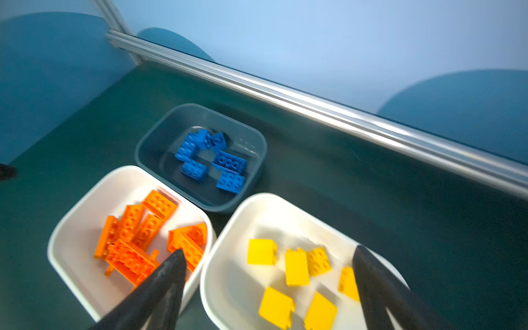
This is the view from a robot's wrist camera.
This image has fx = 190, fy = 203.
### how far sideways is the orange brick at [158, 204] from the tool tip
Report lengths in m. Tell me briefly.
Roughly 0.204 metres to the left.

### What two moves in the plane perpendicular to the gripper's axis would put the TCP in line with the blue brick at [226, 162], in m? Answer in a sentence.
To line the gripper up with the blue brick at [226, 162] in its own frame, it should move 0.076 metres to the left and 0.100 metres down.

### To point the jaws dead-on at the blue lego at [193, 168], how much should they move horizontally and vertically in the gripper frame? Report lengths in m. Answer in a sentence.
The alignment correction needed for the blue lego at [193, 168] in the gripper frame is 0.143 metres to the left and 0.111 metres down.

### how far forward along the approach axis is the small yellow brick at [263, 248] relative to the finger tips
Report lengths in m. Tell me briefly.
The small yellow brick at [263, 248]: 0.130 metres.

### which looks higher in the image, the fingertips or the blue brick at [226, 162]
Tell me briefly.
The blue brick at [226, 162] is higher in the image.

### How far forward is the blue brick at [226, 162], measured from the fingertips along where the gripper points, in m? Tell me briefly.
Roughly 0.272 metres.

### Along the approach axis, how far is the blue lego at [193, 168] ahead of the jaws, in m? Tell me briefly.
0.265 metres along the approach axis.

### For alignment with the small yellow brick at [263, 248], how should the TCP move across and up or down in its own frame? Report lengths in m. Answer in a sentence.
Move 0.001 metres to the left and 0.162 metres down.

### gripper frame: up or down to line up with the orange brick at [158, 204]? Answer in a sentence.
For pointing at the orange brick at [158, 204], the required vertical shift in the gripper's own frame is down.

